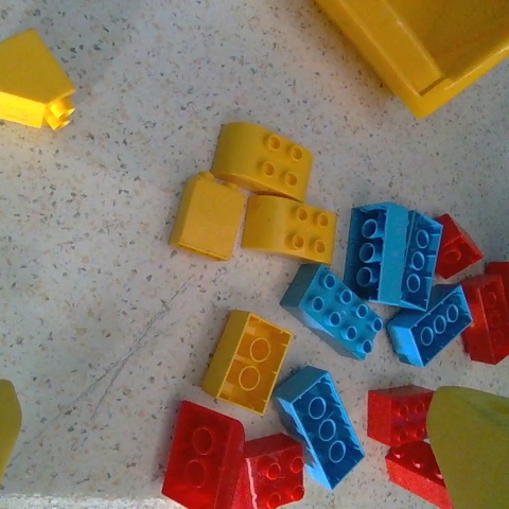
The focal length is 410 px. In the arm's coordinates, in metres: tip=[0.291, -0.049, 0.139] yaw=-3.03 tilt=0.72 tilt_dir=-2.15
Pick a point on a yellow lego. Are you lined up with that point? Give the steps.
Yellow lego: at (17, 80)
Spot straight below the gripper: (99, 336)
Offset right in the image ~ -0.042 m
Offset up in the image ~ 0.109 m
Image right, in the arm's axes = (cos(yaw), sin(yaw)) = (cos(-3.03), sin(-3.03)) = (-0.994, -0.111)
Image up, in the arm's axes = (-sin(yaw), cos(yaw)) = (0.111, -0.994)
Move = offset right * image right + offset up * image up = -0.042 * (-0.994, -0.111) + 0.109 * (0.111, -0.994) = (0.054, -0.104) m
Target = tip + move = (0.291, -0.049) + (0.054, -0.104) = (0.345, -0.153) m
Length of the move = sqrt(0.054**2 + (-0.104)**2) = 0.117 m
Lined up (within 0.02 m)? 0.117 >= 0.02, so no
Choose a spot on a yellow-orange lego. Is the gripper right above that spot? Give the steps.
Yellow-orange lego: at (257, 159)
Spot straight below the gripper: (99, 336)
Offset right in the image ~ 0.080 m
Offset up in the image ~ 0.096 m
Image right, in the arm's axes = (cos(yaw), sin(yaw)) = (cos(-3.03), sin(-3.03)) = (-0.994, -0.111)
Image up, in the arm's axes = (-sin(yaw), cos(yaw)) = (0.111, -0.994)
Move = offset right * image right + offset up * image up = 0.080 * (-0.994, -0.111) + 0.096 * (0.111, -0.994) = (-0.069, -0.104) m
Target = tip + move = (0.291, -0.049) + (-0.069, -0.104) = (0.222, -0.153) m
Length of the move = sqrt((-0.069)**2 + (-0.104)**2) = 0.125 m
Lined up (within 0.02 m)? 0.125 >= 0.02, so no
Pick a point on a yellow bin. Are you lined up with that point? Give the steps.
Yellow bin: at (467, 34)
Spot straight below the gripper: (99, 336)
Offset right in the image ~ 0.233 m
Offset up in the image ~ 0.196 m
Image right, in the arm's axes = (cos(yaw), sin(yaw)) = (cos(-3.03), sin(-3.03)) = (-0.994, -0.111)
Image up, in the arm's axes = (-sin(yaw), cos(yaw)) = (0.111, -0.994)
Move = offset right * image right + offset up * image up = 0.233 * (-0.994, -0.111) + 0.196 * (0.111, -0.994) = (-0.210, -0.221) m
Target = tip + move = (0.291, -0.049) + (-0.210, -0.221) = (0.081, -0.270) m
Length of the move = sqrt((-0.210)**2 + (-0.221)**2) = 0.305 m
Lined up (within 0.02 m)? 0.305 >= 0.02, so no
